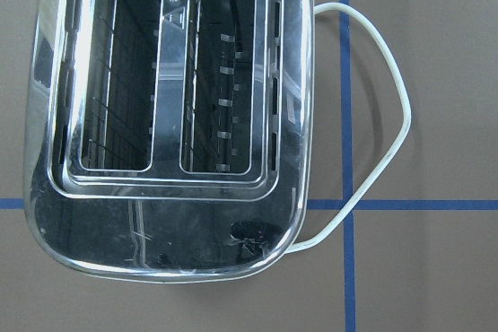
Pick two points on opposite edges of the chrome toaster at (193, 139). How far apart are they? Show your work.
True size ≈ 15.3 cm
Edges: (24, 139), (310, 139)
Size in pixels = 310 - 24 = 286 px
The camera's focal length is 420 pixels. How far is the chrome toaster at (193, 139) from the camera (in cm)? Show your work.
Depth = focal length × true size / size in pixels = 420 × 15.3 / 286 = 22.5 cm
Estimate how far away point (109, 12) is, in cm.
25.7
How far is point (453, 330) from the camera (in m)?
0.395
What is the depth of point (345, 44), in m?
0.425
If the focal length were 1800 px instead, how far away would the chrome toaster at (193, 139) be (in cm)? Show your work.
Depth = focal length × true size / size in pixels = 1800 × 15.3 / 286 = 96.3 cm
